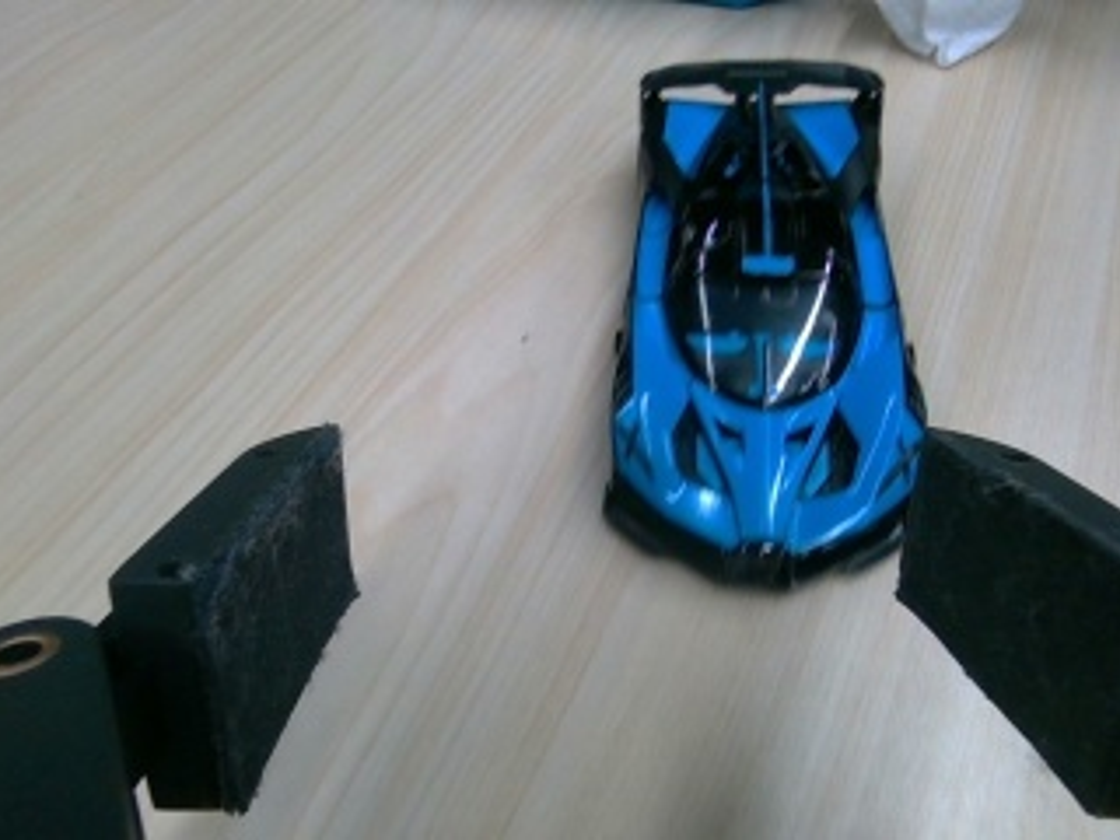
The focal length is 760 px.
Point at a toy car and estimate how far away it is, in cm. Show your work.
Pixel: (768, 411)
Opposite edges: (629, 312), (901, 330)
Apparent span = sqrt((901 - 629)^2 + (330 - 312)^2) = 273 px
Real span ≈ 6.3 cm
Distance from the camera = focal length * real span / apparent span = 760 * 6.3 / 273 = 17.5 cm
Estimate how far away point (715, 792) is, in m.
0.144
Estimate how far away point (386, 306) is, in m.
0.224
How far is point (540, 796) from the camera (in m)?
0.146
